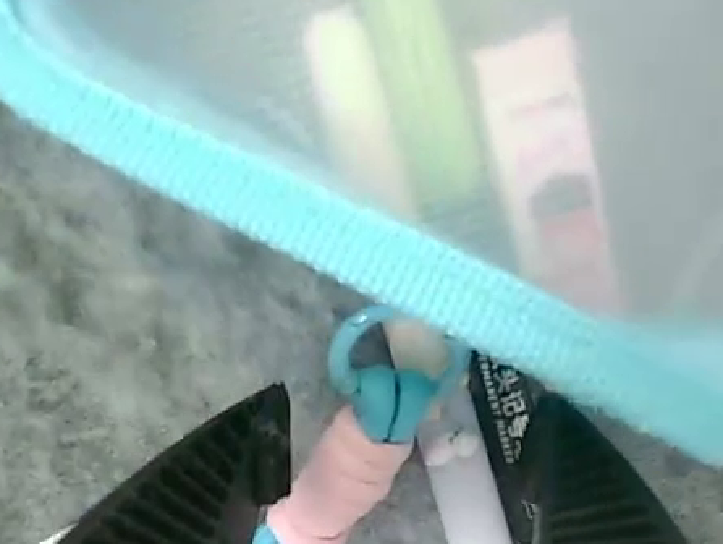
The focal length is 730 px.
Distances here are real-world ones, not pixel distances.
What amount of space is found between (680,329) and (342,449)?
0.231 ft

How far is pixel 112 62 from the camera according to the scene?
131 mm

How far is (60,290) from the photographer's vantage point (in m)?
0.140

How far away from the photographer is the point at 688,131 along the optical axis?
137 millimetres

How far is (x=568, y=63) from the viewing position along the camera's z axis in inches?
5.25

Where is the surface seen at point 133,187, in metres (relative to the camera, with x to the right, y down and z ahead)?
(-0.042, -0.016, 0.136)

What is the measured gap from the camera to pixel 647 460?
5.93 inches

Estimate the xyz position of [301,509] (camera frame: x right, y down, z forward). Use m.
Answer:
(-0.011, 0.045, 0.136)

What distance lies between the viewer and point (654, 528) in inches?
3.79

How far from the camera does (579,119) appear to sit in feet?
0.444

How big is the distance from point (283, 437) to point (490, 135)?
2.60 inches

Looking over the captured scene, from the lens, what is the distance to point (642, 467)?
0.151 meters

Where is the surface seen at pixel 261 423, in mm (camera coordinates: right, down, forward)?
(-16, 25, 119)

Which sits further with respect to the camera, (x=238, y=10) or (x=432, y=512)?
(x=432, y=512)

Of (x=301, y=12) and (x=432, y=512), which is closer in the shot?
(x=301, y=12)

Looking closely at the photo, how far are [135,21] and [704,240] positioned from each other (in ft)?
0.369

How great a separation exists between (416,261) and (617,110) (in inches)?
2.14

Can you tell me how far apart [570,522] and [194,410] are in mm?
78

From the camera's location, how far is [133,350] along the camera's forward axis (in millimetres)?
142

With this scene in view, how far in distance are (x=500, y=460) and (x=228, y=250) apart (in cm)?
6.9
